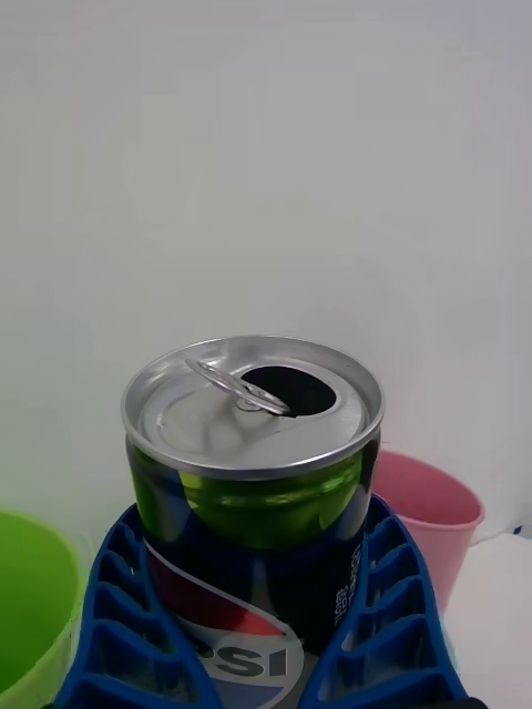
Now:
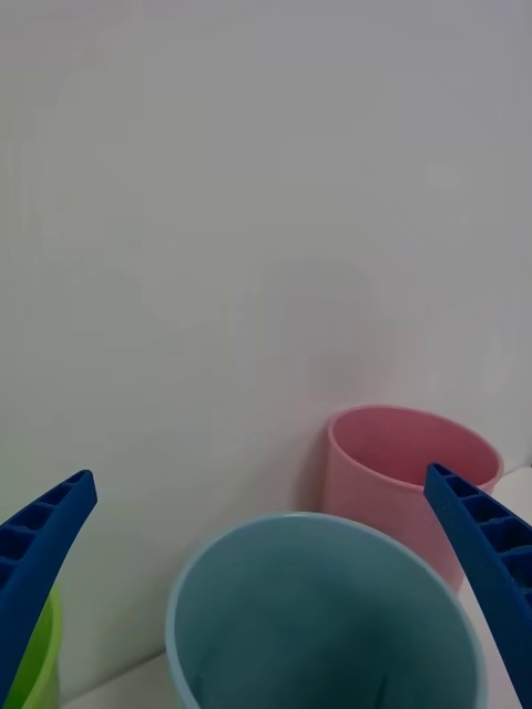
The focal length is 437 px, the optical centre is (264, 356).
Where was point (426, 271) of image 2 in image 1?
[428, 328]
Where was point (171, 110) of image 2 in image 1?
[231, 165]
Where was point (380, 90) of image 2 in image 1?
[402, 170]
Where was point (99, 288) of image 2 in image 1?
[150, 302]
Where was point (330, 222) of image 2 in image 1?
[349, 273]
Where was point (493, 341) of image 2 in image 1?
[485, 402]
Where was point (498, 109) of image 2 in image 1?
[500, 197]
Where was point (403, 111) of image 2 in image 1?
[420, 189]
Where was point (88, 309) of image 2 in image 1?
[138, 319]
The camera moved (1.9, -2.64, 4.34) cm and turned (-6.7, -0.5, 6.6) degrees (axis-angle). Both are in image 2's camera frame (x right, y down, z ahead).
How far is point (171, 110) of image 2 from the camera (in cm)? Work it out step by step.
Match in image 1: (231, 165)
Lens distortion: small
Corrected for the turn = (231, 165) rotated by (6.7, 0.5, -6.6) degrees = (207, 106)
Shift in x = 207 - 171 = 36 px
Pixels from centre = 207 - 264 = -57 px
Depth = (focal length * move right - pixels from centre * move ahead) / shift = (437 * 1.9 - (-57) * 4.34) / 36 = (830.3 - (-247.38)) / 36 = 1077.68 / 36 = 29.9 cm
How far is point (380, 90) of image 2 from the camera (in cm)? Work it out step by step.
Match in image 1: (402, 170)
Lens distortion: small
Corrected for the turn = (402, 170) rotated by (6.7, 0.5, -6.6) degrees = (388, 89)
Shift in x = 388 - 380 = 8 px, too small to triangulate
Depth ≈ 38.3 cm
